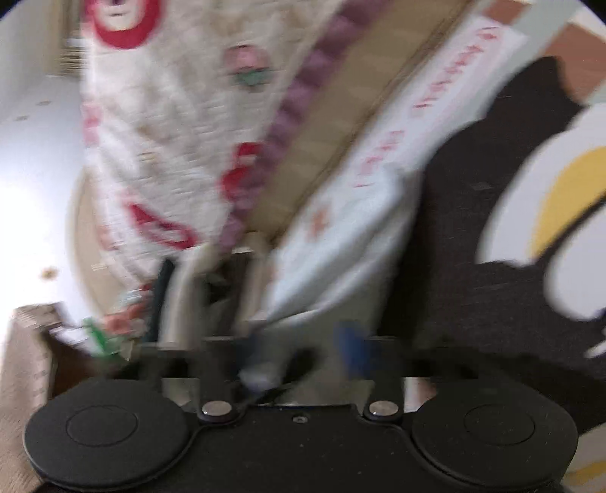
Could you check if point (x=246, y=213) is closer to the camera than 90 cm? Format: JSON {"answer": true}
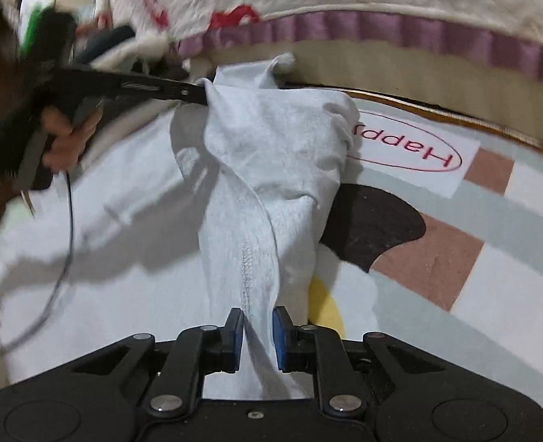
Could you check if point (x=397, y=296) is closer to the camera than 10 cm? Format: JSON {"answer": false}
